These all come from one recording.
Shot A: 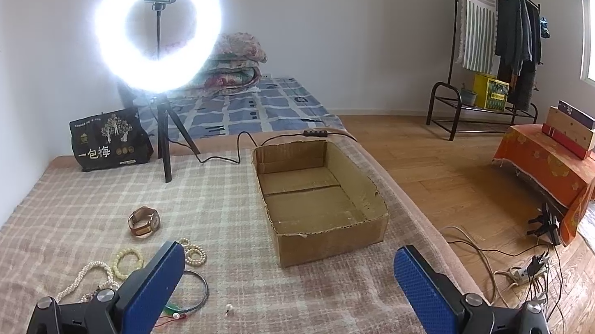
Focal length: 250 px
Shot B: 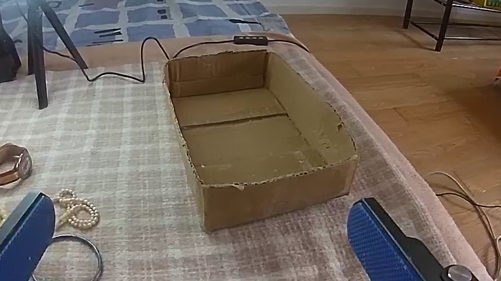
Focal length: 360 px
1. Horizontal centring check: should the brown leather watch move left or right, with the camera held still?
Right
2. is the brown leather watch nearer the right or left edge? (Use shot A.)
Left
